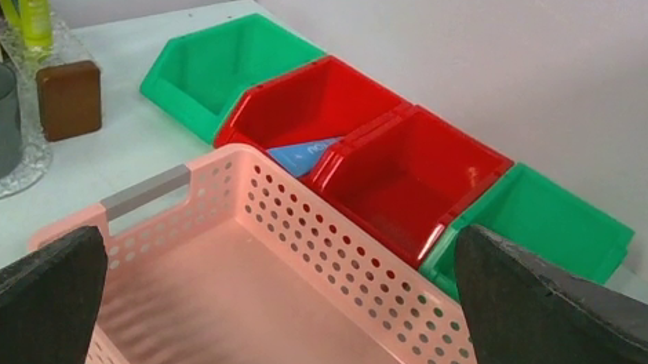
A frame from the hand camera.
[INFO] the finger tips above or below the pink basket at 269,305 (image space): above
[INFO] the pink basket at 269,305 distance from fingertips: 36.0 centimetres
